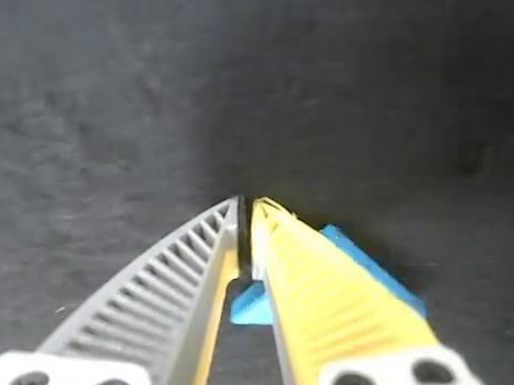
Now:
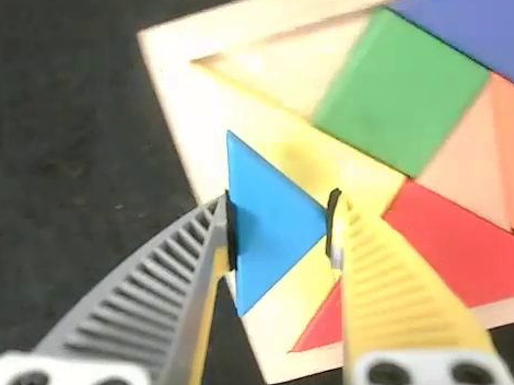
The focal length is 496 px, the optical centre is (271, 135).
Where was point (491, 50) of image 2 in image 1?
out of view
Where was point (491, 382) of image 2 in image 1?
on the gripper
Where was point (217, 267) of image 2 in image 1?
on the gripper
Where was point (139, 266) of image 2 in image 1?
on the gripper
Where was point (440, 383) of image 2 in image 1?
on the gripper
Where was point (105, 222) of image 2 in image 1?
out of view
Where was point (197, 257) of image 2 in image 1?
on the gripper
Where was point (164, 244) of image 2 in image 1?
on the gripper
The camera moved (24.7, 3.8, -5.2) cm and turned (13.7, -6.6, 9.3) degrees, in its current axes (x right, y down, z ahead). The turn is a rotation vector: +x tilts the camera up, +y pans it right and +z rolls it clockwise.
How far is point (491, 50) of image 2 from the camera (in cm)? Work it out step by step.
Same point in image 1: out of view, so can't triangulate
Estimated depth ≈ 13.5 cm
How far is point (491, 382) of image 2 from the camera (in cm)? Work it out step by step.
Same point in image 1: it moves with the camera, so can't triangulate
Estimated depth ≈ 7.1 cm
